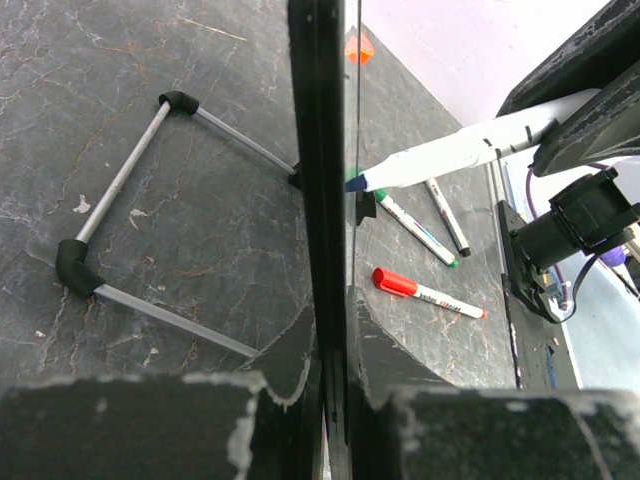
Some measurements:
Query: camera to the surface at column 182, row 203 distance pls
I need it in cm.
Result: Roughly 24.4 centimetres from the viewpoint.
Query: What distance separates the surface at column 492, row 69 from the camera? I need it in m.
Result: It's about 0.715 metres away.
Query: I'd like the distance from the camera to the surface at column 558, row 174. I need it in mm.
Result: Approximately 816 millimetres.
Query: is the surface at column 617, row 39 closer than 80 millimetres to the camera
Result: No.
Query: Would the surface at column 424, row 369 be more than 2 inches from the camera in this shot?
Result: Yes.
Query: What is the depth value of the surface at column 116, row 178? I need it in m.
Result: Close to 0.223 metres.
